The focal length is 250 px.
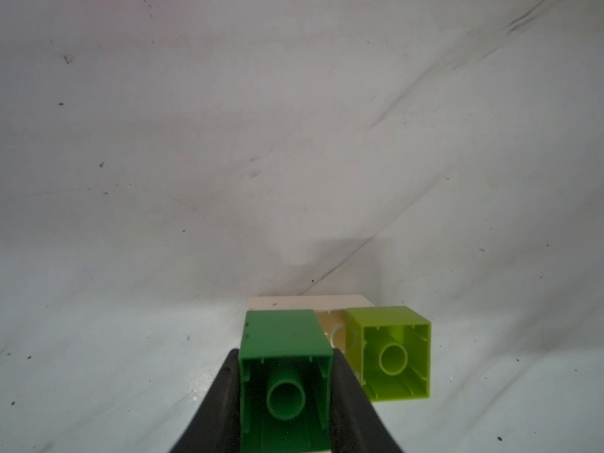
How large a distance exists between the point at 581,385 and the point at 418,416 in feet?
0.359

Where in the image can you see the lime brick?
(391,352)

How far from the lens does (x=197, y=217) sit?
0.131 metres

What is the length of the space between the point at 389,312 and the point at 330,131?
0.091 metres

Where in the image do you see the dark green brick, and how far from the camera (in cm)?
(280, 333), 9.5 cm

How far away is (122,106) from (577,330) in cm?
29.2

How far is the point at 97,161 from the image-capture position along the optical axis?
12.2cm

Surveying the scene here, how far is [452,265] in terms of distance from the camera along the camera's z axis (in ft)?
0.507

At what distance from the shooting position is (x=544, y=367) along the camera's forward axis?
0.552 feet

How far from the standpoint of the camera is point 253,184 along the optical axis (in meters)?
0.135

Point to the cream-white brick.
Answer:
[304,302]

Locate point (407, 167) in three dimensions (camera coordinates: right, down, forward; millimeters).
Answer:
(59, -32, 147)

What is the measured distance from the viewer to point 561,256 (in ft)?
0.544

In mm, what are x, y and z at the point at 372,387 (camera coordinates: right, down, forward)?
(29, 64, 111)

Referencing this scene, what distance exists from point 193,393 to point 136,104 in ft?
0.480

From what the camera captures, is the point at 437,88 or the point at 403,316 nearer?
the point at 403,316

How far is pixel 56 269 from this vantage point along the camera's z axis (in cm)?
12.2

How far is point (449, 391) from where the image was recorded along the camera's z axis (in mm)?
159

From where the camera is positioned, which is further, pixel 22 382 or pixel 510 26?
pixel 510 26
